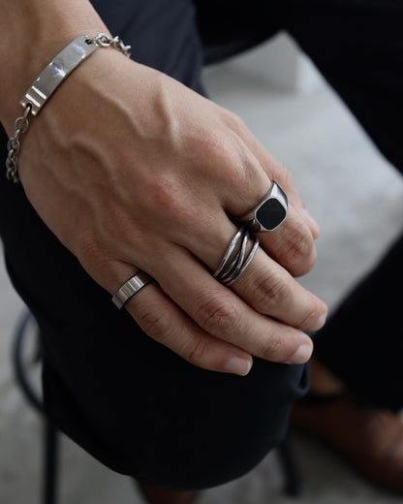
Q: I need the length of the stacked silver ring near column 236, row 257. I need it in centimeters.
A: 2.1
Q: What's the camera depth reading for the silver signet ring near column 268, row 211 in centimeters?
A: 29.7
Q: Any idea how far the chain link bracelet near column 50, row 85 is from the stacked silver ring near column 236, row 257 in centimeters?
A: 9.5
